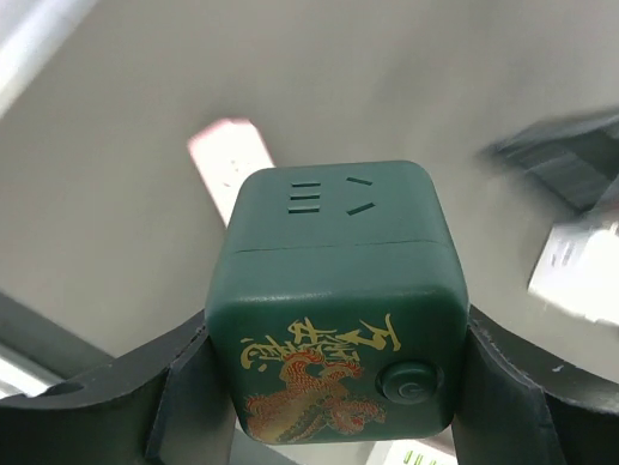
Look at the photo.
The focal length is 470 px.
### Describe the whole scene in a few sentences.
A dark green, rounded cube-shaped socket with slots on top and a gold and red decoration on its front is held between two black gripper fingers. Behind it is a blurry grey surface with a pale pinkish-white object partly hidden by the cube. A dark object and a white object are at the right side.

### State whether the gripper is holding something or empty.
The gripper is holding something between its fingers.

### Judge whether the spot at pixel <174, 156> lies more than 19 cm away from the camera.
yes

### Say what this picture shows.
A black gripper holds a decorated dark green cube-shaped socket above a blurry grey surface with a few other objects on it.

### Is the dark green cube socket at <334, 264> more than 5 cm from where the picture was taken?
yes

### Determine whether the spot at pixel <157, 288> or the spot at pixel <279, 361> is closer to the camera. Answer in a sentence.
The spot at pixel <279, 361> sits closer.

